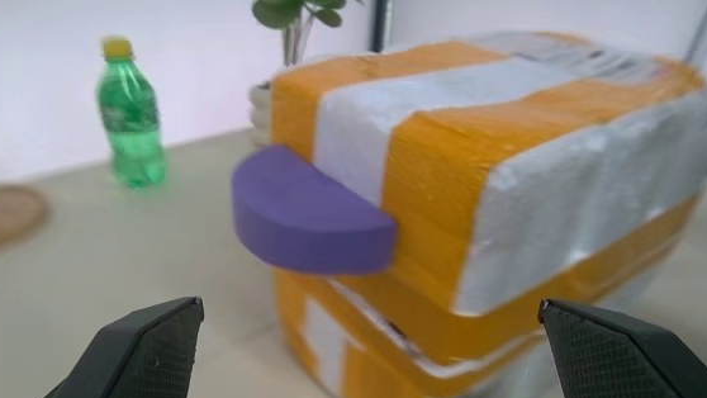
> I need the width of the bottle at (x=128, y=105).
About 63 mm
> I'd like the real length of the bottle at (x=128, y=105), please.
About 169 mm
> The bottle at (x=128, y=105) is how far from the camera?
About 570 mm
